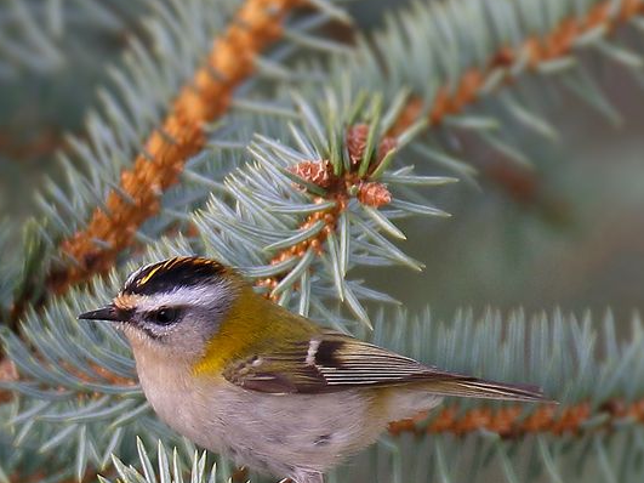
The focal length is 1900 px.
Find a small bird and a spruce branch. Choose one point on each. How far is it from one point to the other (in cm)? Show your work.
Small bird: at (271, 374), depth ≈ 37.8 cm
Spruce branch: at (591, 405), depth ≈ 37.6 cm
Gap across the image ≈ 6.3 cm
Depth gap = 37.8 - 37.6 = 0.2 cm
Straight-line distance = sqrt(gap across the image^2 + depth gap^2) = sqrt(6.3^2 + 0.2^2) = 6.3 cm
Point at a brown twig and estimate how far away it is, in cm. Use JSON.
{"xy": [575, 418], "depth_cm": 37.2}
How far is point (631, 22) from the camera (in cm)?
42.5
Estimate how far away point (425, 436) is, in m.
0.367
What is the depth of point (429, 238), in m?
0.336
